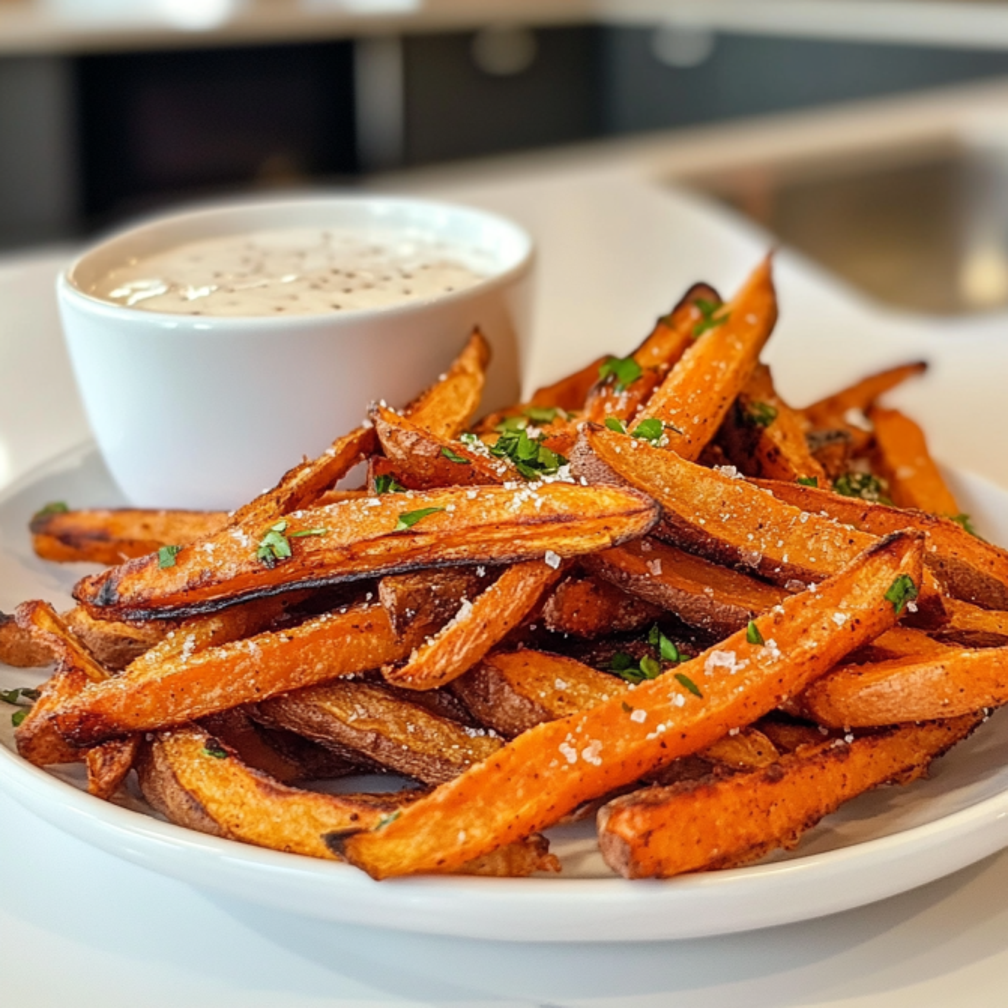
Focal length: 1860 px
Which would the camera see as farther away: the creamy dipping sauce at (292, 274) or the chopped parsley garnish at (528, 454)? Between the creamy dipping sauce at (292, 274) and the chopped parsley garnish at (528, 454), the more distant from the lens is the creamy dipping sauce.
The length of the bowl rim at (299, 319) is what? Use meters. The object referred to as the bowl rim at (299, 319) is roughly 0.098 m long.
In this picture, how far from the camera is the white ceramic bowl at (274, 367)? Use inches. The range from the camera to the white ceramic bowl at (274, 367) is 14.2 in.
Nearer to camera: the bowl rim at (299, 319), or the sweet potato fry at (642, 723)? Of the bowl rim at (299, 319) and the sweet potato fry at (642, 723), the camera is closer to the sweet potato fry.
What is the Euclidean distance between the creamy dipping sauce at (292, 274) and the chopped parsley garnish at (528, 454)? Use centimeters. In the real scene, the creamy dipping sauce at (292, 274) and the chopped parsley garnish at (528, 454) are separated by 10.9 cm, point to point.
